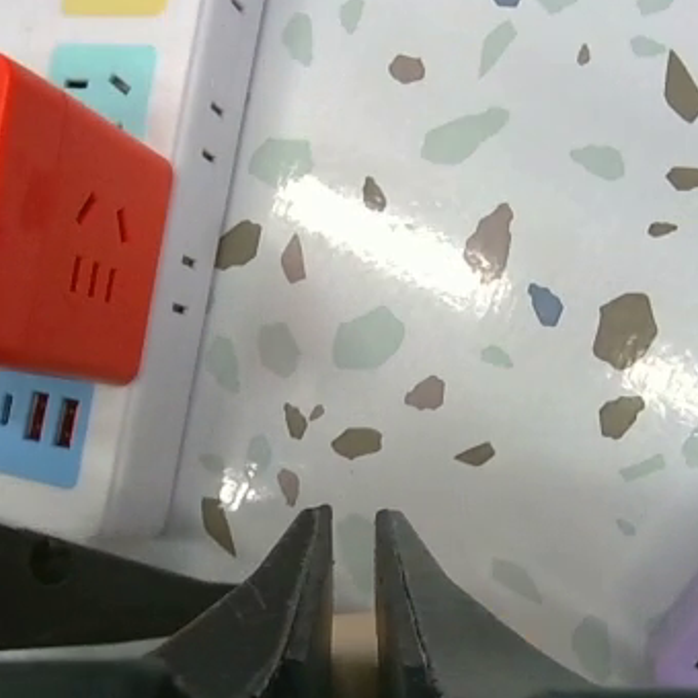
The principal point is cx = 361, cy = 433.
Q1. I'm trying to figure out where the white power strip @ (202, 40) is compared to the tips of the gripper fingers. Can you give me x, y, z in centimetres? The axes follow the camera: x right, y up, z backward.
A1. (-3.9, 11.9, -5.7)

